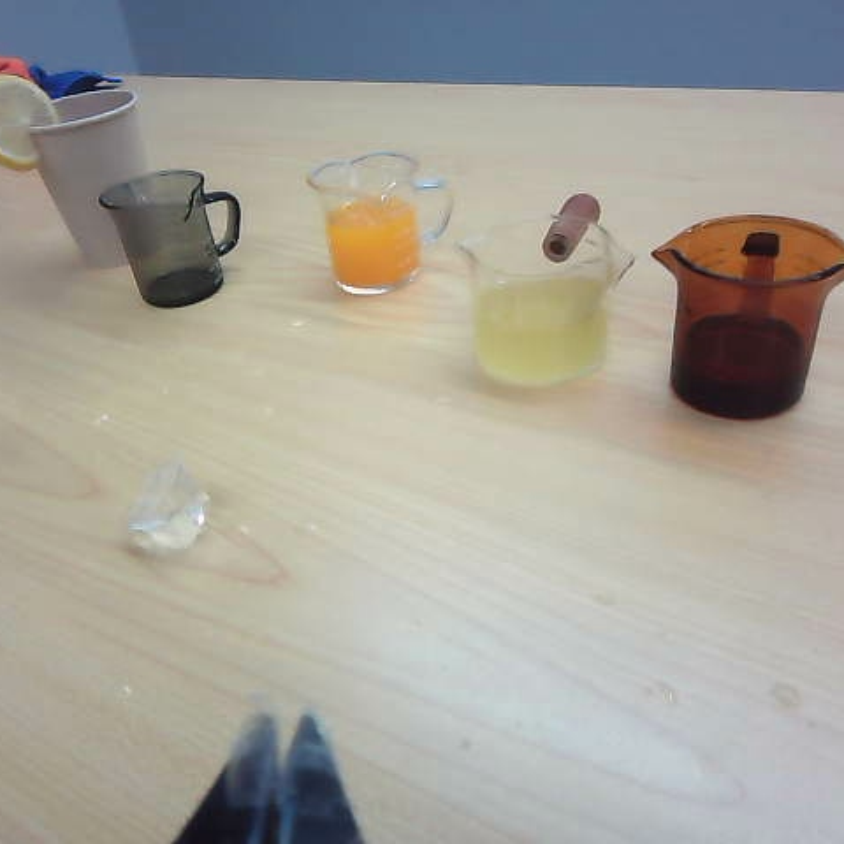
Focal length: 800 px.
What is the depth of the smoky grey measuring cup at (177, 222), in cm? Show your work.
Real span ≈ 8.0 cm
Opposite edges: (155, 173), (211, 296)
Span in pixels = √((211 − 155)² + (296 − 173)²) = 135 px
Depth = focal length × real span ÷ span in pixels = 800 × 8.0 ÷ 135 = 47.4 cm
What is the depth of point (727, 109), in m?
0.60
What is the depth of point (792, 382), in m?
0.31
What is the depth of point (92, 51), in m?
2.46
